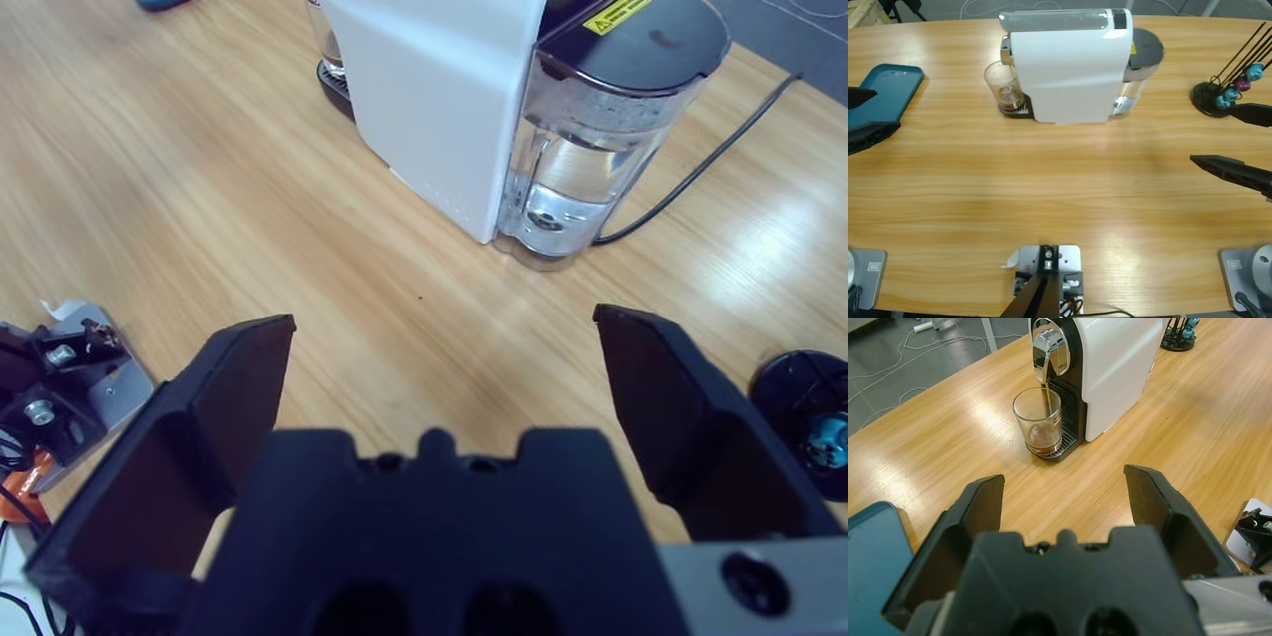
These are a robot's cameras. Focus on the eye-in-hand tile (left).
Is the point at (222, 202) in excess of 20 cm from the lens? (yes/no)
Yes

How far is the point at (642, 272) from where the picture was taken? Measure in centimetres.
Close to 33.4 cm.

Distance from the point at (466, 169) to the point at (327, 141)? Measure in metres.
It comes to 0.183 m.

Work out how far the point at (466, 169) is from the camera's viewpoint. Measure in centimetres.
Close to 28.7 cm.

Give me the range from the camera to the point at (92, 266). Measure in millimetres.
It's about 342 mm away.

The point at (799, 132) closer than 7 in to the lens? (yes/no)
No

